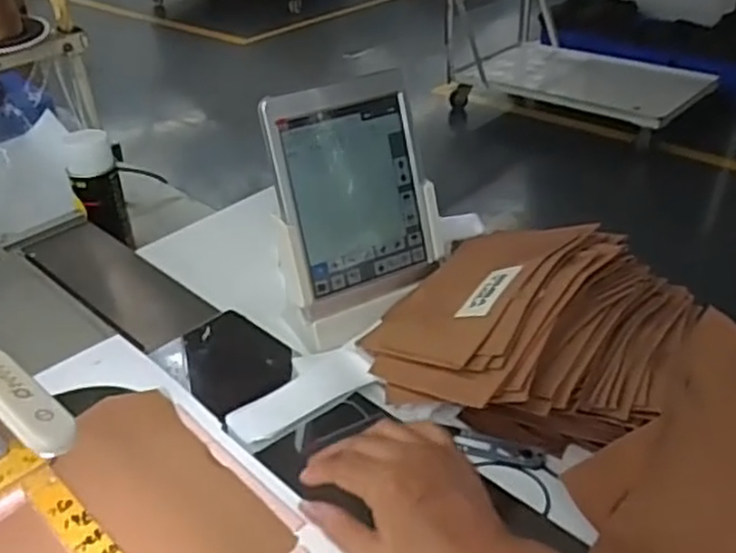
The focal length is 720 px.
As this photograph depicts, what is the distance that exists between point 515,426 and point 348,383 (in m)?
0.145

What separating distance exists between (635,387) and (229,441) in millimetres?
323

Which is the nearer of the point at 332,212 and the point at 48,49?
the point at 332,212

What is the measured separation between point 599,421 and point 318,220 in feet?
0.955

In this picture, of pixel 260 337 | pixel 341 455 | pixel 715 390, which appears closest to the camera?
pixel 341 455

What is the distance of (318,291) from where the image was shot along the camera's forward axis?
2.216 ft

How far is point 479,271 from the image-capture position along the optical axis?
0.668 metres

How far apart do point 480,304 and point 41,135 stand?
765 mm

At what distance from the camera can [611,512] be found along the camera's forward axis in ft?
1.704

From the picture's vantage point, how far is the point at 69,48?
3.281 ft

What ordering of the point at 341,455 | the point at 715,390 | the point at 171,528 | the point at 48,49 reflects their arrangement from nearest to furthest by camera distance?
1. the point at 341,455
2. the point at 171,528
3. the point at 715,390
4. the point at 48,49

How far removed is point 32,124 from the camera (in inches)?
40.71

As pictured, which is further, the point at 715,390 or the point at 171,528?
the point at 715,390

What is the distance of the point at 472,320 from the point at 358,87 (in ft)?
0.768

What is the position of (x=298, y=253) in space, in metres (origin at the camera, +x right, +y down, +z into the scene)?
(-0.064, -0.021, 0.654)

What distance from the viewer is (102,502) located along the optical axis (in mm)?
530

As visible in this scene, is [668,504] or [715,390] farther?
[715,390]

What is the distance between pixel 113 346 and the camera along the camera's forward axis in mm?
687

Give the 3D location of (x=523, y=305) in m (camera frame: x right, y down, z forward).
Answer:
(0.120, 0.022, 0.568)

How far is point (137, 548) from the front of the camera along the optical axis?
50.0 cm

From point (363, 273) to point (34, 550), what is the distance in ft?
1.173

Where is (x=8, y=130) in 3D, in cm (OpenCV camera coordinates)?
(-51.4, -20.9, 100.4)

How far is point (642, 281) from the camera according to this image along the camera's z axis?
627 mm
